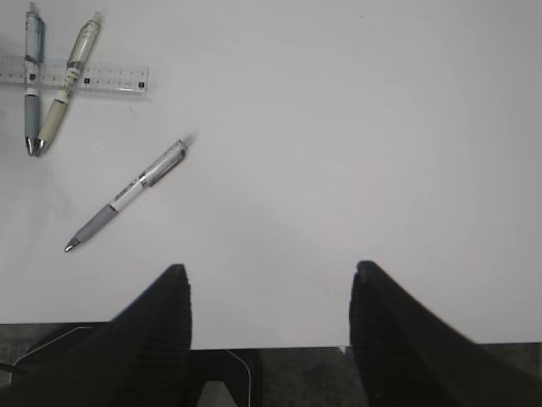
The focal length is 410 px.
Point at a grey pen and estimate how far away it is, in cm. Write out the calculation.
Location: (126, 196)
Edges: (66, 252), (193, 138)
Size in pixels = √((193 − 66)² + (252 − 138)²) = 171 px
Real size ≈ 15.0 cm
Depth = focal length × real size ÷ size in pixels = 410 × 15.0 ÷ 171 = 36.0 cm
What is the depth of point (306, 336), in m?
0.365
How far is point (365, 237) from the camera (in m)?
0.378
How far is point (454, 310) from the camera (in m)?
0.370
